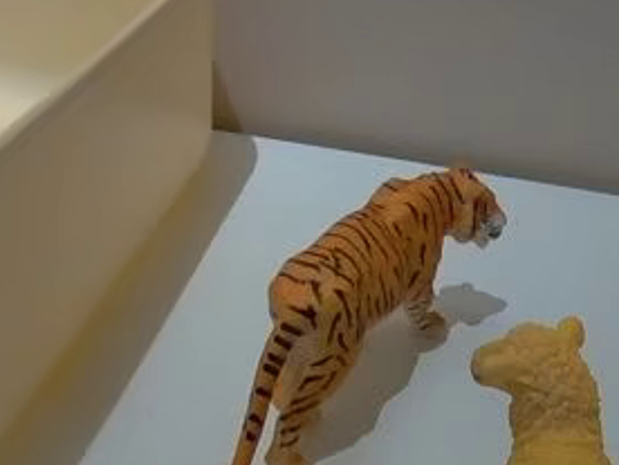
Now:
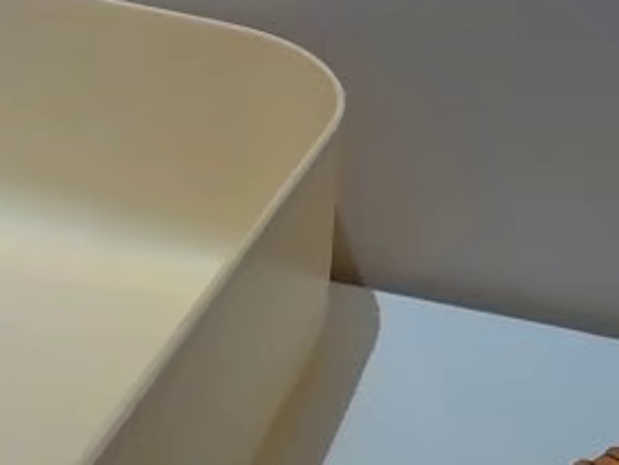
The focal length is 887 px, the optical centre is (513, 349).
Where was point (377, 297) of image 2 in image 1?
[256, 142]
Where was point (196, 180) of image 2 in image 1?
[95, 40]
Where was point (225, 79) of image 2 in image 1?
out of view
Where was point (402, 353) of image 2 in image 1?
[275, 174]
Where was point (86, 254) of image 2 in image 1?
[3, 108]
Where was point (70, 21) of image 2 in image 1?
out of view
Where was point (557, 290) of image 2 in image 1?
[403, 129]
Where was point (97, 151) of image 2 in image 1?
[8, 18]
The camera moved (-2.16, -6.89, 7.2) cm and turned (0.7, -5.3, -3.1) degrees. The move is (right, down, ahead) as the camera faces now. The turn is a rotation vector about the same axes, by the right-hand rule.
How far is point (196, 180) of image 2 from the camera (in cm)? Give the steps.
In image 1: (95, 40)
Lens distortion: small
Without the rotation = (95, 40) rotated by (-0.7, 5.3, 3.1) degrees = (209, 44)
Parallax in y = 44 - 180 = -136 px
Pixels from centre = 44 - 349 = -305 px
Depth = (focal length * move down - pixels from centre * move ahead) / parallax = (887 * (-6.89) - (-305) * 7.2) / (-136) = (-6111.43 - (-2196)) / (-136) = -3915.43 / (-136) = 28.8 cm
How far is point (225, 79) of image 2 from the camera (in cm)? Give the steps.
In image 1: out of view, so can't triangulate
Estimated depth ≈ 26.4 cm
